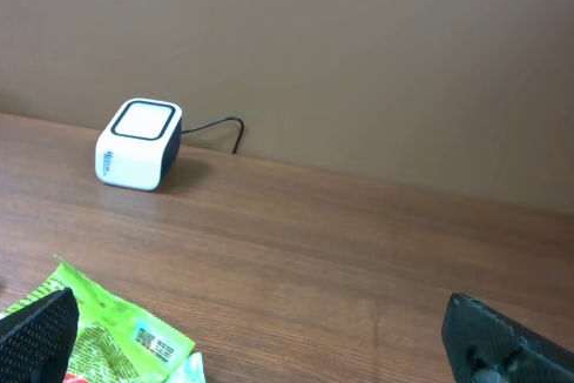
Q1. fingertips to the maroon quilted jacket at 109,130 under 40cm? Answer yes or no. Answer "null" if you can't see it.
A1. null

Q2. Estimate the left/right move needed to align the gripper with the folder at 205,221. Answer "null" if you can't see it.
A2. null

